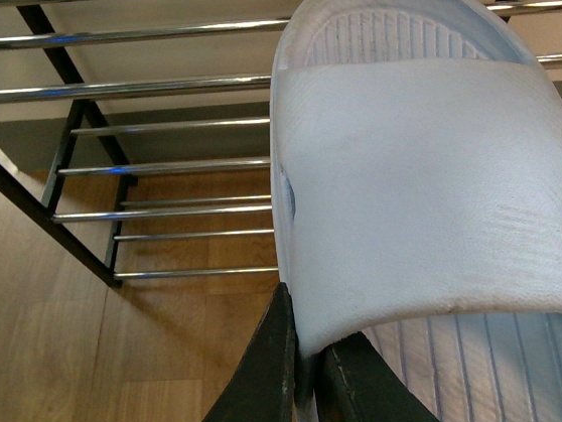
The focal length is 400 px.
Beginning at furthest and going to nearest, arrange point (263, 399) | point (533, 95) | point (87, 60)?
point (87, 60)
point (533, 95)
point (263, 399)

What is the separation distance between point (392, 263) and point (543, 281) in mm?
26

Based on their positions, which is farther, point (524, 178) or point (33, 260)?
point (33, 260)

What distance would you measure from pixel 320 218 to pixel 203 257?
54.4cm

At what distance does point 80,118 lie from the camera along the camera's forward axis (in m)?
0.479

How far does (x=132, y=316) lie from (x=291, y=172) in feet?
1.750

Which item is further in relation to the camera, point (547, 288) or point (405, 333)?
point (405, 333)

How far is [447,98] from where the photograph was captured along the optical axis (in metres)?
0.101

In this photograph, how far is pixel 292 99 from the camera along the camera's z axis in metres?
0.111

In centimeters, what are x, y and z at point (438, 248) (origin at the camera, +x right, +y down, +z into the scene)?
(2.9, 0.7, 7.4)

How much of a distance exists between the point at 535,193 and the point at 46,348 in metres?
0.626

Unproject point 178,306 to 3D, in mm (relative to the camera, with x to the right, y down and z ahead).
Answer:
(-147, 137, 572)

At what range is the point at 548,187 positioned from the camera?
0.277 feet

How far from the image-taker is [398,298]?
70 millimetres

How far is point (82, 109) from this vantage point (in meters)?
0.482

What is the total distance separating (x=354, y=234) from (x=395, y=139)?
2.8 cm

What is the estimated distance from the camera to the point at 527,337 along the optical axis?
0.116 meters

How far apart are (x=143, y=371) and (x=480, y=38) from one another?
535 mm

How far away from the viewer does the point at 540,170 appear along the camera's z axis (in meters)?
0.087

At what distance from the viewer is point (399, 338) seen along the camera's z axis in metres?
0.116

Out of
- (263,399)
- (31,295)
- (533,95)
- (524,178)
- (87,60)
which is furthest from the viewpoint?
(31,295)

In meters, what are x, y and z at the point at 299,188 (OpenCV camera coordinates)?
(0.004, -0.005, 0.093)
